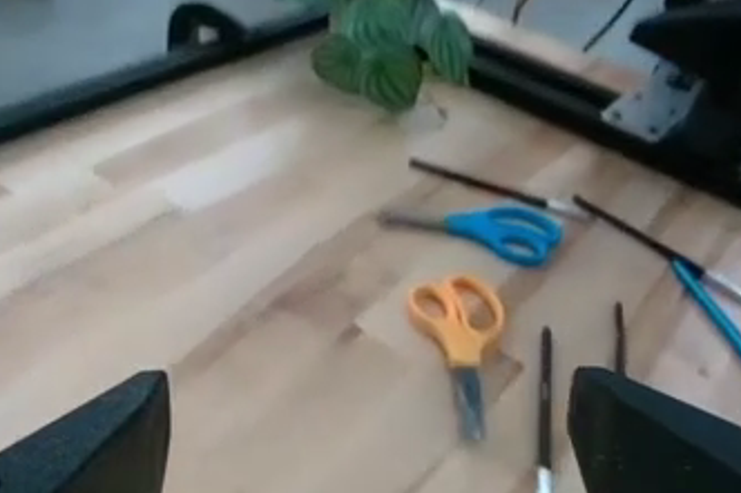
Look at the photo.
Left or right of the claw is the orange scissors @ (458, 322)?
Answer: The orange scissors @ (458, 322)? right.
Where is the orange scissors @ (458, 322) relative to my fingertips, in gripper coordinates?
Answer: Shift 7.4 cm right, 11.1 cm down and 27.9 cm forward.
